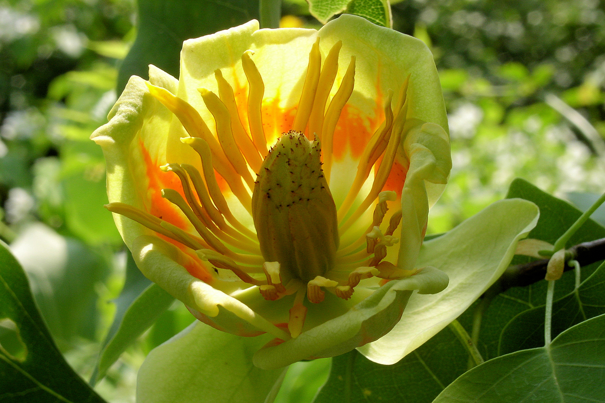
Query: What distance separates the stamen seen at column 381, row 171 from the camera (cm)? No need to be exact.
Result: 14
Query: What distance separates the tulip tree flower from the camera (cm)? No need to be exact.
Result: 14
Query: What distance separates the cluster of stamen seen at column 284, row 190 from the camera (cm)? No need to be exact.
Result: 14
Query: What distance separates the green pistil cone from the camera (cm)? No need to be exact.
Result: 14
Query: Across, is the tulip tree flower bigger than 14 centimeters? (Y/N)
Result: N
